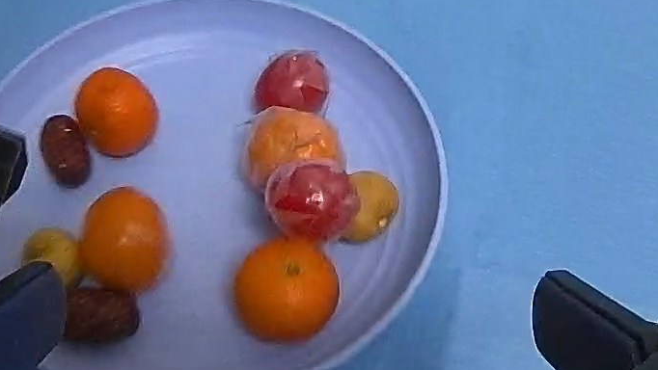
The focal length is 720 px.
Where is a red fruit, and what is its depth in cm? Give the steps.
Pixel: (314, 203)
Edges: (264, 201), (358, 201)
Span in pixels = 358 − 264 = 94 px
Physical span ≈ 3.3 cm
Depth = focal length × physical span / span in pixels = 720 × 3.3 / 94 = 25.3 cm
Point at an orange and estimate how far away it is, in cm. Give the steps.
Pixel: (287, 281)
Edges: (233, 289), (339, 289)
Span in pixels = 339 − 233 = 106 px
Physical span ≈ 3.7 cm
Depth = focal length × physical span / span in pixels = 720 × 3.7 / 106 = 25.1 cm
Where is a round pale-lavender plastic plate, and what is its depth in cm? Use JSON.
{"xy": [201, 51], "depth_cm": 33.8}
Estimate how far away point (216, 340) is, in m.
0.249
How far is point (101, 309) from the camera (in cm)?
24.2
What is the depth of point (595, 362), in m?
0.104
